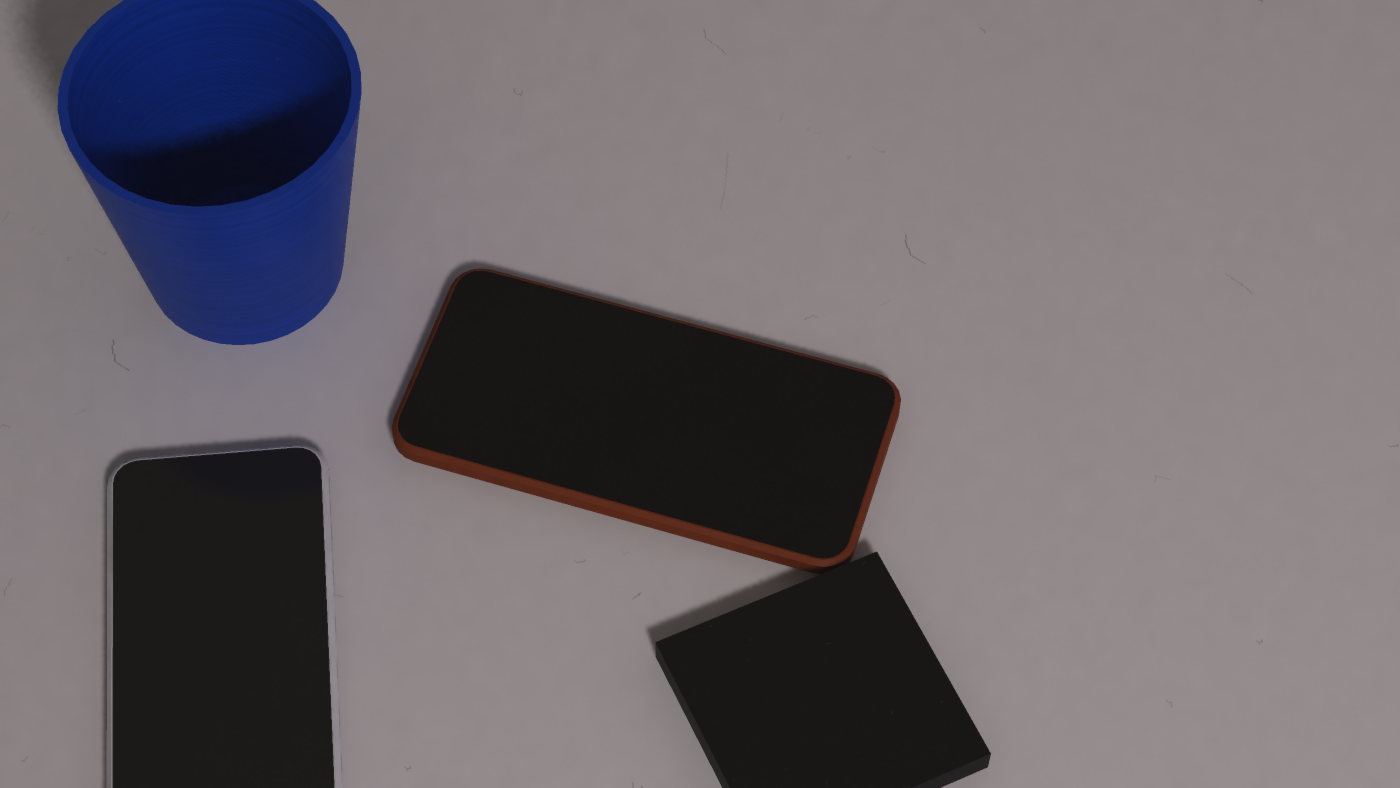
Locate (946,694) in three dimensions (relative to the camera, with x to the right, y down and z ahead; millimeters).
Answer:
(73, 89, 885)

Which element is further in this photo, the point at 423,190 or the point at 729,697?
the point at 423,190

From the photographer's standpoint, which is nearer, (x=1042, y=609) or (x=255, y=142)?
(x=1042, y=609)

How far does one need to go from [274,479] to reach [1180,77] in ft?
1.113

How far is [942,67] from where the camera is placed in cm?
102.0

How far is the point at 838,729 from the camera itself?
87.8 cm

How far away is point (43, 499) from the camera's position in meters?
0.927

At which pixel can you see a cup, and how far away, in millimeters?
(221,142), 970 millimeters

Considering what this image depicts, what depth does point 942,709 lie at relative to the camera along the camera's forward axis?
882mm

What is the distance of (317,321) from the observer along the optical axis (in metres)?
0.963

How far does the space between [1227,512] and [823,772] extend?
0.522 feet

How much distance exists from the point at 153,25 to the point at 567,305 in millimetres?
157

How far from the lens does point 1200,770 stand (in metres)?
0.883

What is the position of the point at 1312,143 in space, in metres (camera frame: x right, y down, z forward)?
(0.206, -0.084, 1.005)

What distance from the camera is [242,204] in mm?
874

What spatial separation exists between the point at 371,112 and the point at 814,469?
205 millimetres

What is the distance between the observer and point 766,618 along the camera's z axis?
0.897 metres
